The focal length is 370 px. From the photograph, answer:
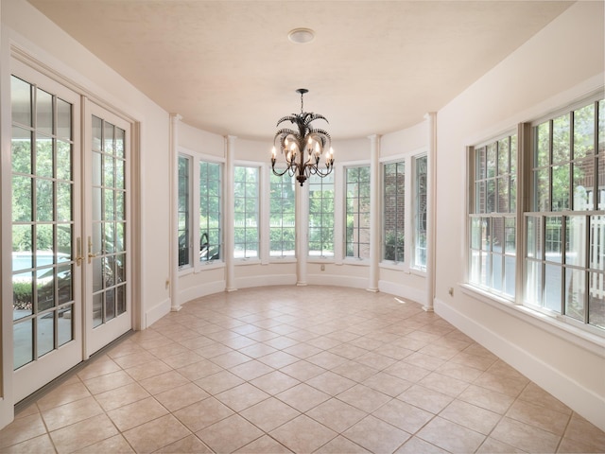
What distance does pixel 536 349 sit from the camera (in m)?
2.94

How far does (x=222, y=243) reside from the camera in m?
6.58

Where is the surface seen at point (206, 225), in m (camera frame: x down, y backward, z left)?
(-0.02, -6.32, 1.64)

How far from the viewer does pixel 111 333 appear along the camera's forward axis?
379 centimetres

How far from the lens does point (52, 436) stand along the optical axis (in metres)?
2.21

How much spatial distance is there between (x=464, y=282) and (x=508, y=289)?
31.2 inches

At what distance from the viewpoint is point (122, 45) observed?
3166 millimetres

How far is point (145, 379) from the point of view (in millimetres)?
2998

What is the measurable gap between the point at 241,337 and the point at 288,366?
3.19ft

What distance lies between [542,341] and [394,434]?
1.50m

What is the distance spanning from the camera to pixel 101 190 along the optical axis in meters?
3.62

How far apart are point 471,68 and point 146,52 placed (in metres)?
3.04

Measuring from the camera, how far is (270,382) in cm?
294

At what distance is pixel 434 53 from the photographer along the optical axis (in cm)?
329

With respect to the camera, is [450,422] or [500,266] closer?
[450,422]

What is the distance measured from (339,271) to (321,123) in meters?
2.84

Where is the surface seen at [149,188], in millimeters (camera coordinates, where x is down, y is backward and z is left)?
(-471, -4551, 1878)

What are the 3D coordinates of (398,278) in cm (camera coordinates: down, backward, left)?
(87, -623, -161)

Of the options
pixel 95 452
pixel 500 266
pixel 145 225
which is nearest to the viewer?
pixel 95 452

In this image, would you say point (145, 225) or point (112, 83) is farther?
point (145, 225)

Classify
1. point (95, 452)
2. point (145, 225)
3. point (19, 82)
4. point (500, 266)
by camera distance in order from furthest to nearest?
point (145, 225), point (500, 266), point (19, 82), point (95, 452)

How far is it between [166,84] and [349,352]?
11.2 ft

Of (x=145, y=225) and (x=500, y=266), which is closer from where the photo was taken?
(x=500, y=266)
